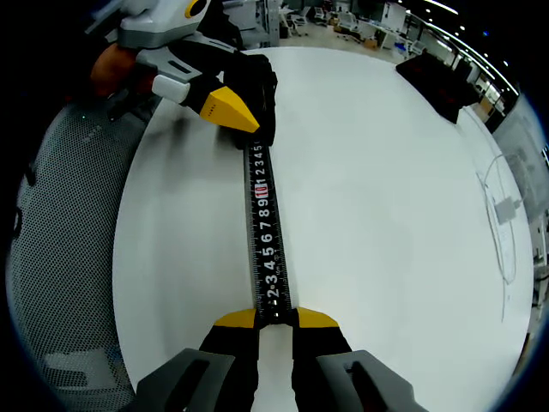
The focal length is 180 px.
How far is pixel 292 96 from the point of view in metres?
0.212

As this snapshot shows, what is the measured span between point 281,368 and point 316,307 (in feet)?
0.199

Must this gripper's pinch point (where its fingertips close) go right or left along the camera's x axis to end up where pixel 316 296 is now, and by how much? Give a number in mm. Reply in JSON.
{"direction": "right", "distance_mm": 27}

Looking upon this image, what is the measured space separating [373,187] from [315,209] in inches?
2.67

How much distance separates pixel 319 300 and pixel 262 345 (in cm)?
5.8

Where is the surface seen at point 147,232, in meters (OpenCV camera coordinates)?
(-0.130, 0.015, 0.150)

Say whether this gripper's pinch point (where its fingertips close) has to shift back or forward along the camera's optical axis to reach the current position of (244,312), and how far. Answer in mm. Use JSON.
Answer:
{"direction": "back", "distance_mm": 32}

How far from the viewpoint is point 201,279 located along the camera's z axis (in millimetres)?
135

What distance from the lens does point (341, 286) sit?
13.2cm

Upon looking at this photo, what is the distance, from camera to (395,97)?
0.742 feet

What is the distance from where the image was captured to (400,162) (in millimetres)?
172

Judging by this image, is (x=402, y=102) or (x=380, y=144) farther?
(x=402, y=102)

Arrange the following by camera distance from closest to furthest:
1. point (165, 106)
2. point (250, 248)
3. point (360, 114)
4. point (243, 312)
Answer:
point (243, 312), point (250, 248), point (360, 114), point (165, 106)

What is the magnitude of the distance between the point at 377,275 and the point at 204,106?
202 millimetres

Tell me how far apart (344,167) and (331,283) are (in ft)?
0.364

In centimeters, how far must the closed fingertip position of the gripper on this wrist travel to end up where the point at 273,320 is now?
2.5

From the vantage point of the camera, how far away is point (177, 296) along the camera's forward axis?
13.0cm

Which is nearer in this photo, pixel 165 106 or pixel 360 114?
pixel 360 114

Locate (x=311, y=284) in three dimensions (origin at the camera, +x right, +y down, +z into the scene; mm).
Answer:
(28, 52, 133)

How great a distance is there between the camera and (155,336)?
11.5 cm

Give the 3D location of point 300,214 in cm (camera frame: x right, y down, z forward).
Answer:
(2.0, -0.3, 15.3)

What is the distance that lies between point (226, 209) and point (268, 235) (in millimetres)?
55

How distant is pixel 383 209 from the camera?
15.3 centimetres

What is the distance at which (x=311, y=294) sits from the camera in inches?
5.14

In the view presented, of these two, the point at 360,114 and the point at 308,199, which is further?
the point at 360,114

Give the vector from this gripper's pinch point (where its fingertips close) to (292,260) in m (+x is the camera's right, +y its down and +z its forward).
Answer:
(0.008, -0.028, 0.015)

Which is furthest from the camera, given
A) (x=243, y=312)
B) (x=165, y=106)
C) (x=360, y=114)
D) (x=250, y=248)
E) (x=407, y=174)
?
(x=165, y=106)
